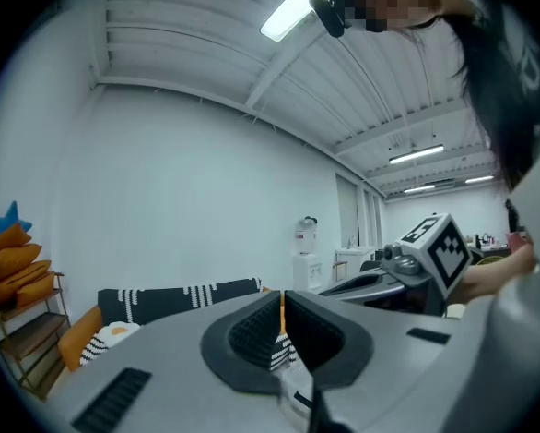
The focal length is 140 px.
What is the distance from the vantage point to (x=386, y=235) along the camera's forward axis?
14.487 ft

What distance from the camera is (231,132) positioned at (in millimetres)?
1581

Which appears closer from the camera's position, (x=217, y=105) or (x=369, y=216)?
(x=217, y=105)

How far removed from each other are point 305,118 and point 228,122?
1199 mm

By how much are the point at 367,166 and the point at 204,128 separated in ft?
12.71

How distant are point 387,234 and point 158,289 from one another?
6.61 m

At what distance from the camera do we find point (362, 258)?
2.06 m

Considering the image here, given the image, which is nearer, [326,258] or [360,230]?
[326,258]

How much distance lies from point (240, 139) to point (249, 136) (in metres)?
0.17

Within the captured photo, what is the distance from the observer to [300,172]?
2154 millimetres

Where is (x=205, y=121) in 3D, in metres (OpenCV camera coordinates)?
(-0.780, -1.125, 1.405)

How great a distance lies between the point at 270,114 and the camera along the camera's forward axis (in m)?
1.74

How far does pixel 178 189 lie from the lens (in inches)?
47.34

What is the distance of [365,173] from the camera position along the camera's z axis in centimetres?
352.8

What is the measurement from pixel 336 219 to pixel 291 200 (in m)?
1.22

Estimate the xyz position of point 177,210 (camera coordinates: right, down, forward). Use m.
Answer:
(-0.862, -0.056, 1.177)

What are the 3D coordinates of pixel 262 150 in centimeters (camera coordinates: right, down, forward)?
(-11.3, -88.8, 179.3)

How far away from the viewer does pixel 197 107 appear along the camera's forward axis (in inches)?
53.71

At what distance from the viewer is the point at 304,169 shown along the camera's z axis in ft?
7.28

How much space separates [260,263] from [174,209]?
106.1 centimetres

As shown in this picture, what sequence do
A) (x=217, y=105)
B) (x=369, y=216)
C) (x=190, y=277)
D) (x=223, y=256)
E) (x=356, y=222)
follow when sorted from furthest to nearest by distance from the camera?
1. (x=369, y=216)
2. (x=356, y=222)
3. (x=217, y=105)
4. (x=223, y=256)
5. (x=190, y=277)

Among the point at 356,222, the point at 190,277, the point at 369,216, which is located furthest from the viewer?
the point at 369,216

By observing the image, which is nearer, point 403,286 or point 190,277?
point 403,286
